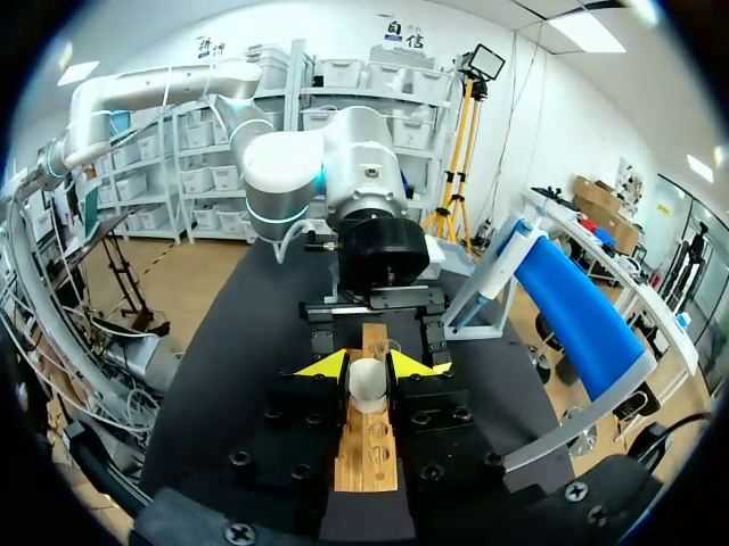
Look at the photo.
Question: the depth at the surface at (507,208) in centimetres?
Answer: about 244.2cm

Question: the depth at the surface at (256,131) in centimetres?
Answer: about 35.6cm

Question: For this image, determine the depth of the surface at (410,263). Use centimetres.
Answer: about 18.0cm

